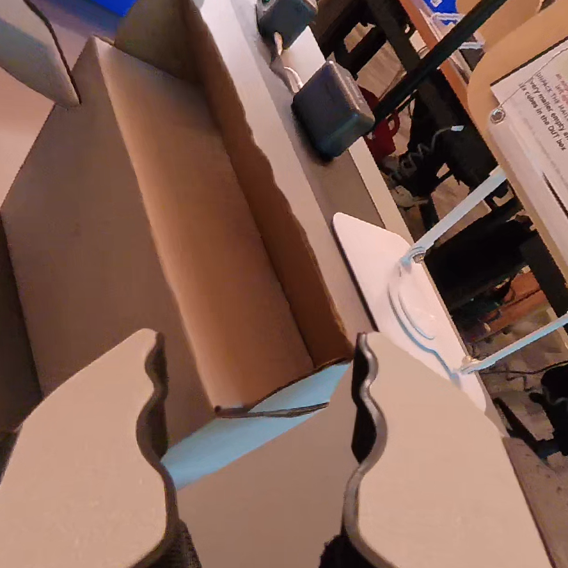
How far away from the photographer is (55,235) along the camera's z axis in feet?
0.682

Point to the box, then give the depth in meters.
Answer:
(199, 230), 0.180 meters

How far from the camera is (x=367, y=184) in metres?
0.657

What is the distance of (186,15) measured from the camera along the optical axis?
0.685ft

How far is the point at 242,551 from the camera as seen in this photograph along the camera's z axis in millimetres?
241

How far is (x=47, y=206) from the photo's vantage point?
0.698 ft

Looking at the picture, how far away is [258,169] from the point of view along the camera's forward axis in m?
0.203

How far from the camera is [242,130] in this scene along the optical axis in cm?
20.9

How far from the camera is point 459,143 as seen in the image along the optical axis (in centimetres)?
185.8
